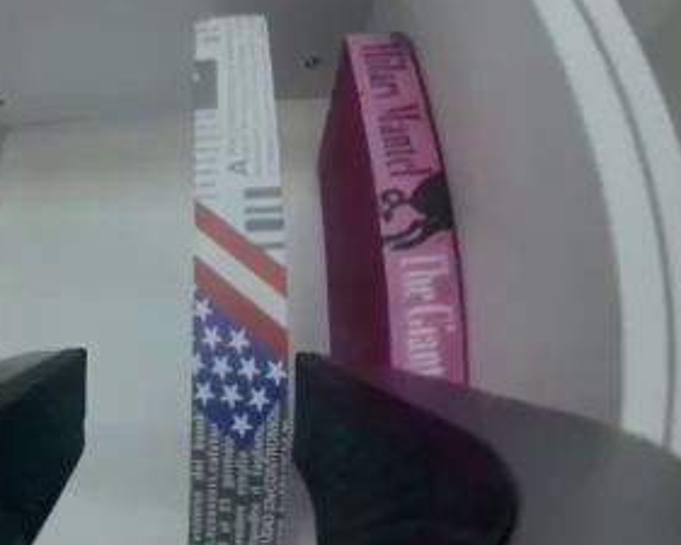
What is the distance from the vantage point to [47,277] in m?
0.276

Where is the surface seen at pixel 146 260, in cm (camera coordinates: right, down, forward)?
(-16.6, -0.5, 29.3)

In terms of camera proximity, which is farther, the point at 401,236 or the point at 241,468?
the point at 401,236

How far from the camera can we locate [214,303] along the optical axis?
0.433 ft

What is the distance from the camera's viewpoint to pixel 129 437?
0.285 metres

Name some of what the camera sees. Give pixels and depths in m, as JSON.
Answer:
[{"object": "magenta book", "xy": [393, 219], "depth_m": 0.159}, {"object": "flag-spined book", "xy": [231, 294], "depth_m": 0.134}]

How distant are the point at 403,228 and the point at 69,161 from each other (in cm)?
32.8

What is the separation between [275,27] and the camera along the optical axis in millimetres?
220

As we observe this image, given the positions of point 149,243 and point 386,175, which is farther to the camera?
point 149,243

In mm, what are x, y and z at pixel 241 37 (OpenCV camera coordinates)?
(-39, -109, 145)

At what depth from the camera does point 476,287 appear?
0.151 m

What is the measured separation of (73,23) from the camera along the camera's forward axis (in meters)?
0.162

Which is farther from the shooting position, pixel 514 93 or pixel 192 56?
pixel 192 56

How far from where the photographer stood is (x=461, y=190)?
0.154 meters

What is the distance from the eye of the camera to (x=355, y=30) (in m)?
0.237

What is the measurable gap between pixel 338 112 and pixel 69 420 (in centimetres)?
19.9

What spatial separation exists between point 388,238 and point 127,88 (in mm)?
261

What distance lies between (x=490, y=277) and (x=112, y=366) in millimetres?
297
